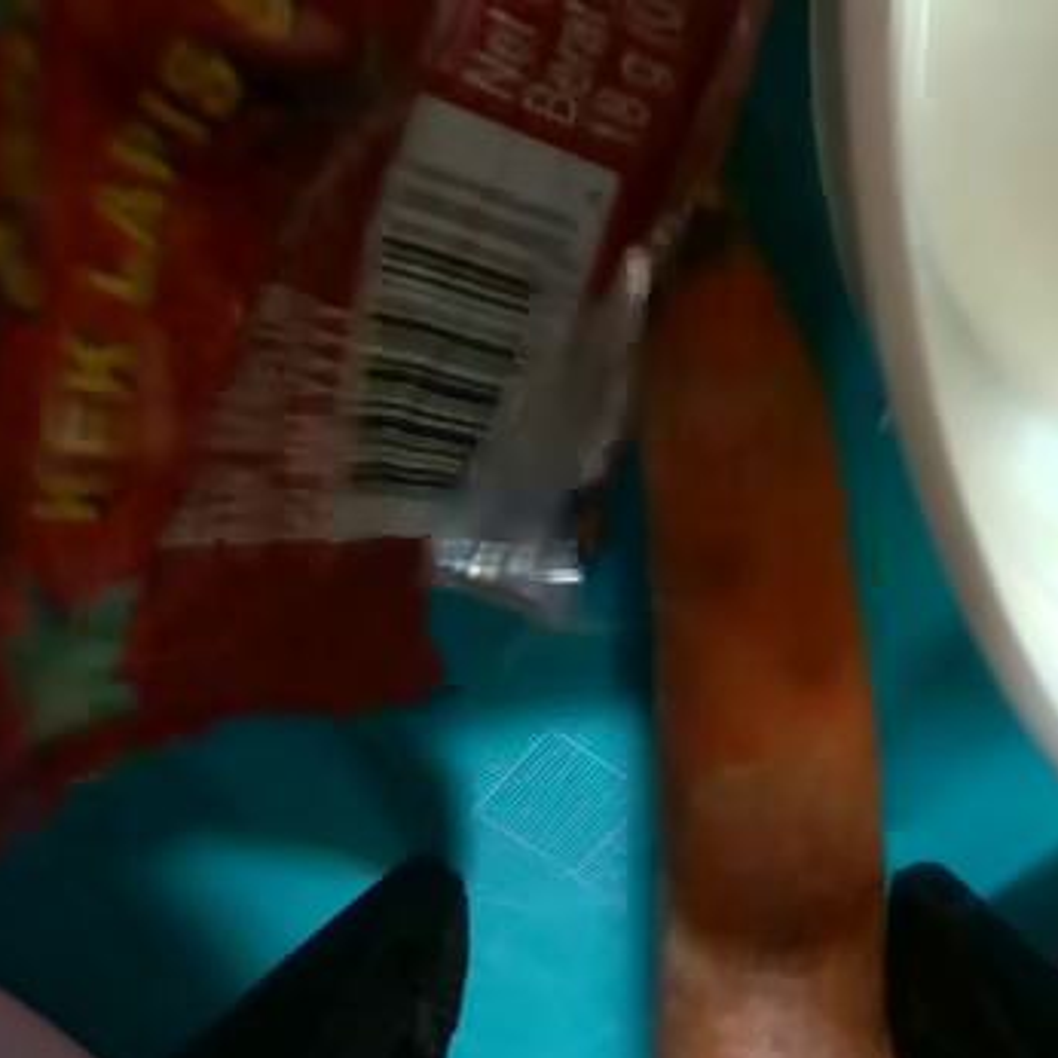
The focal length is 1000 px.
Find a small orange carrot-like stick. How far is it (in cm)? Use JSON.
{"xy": [753, 616], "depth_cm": 7.3}
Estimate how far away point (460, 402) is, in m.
0.078
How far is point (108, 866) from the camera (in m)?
0.095
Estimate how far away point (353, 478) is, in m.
0.075
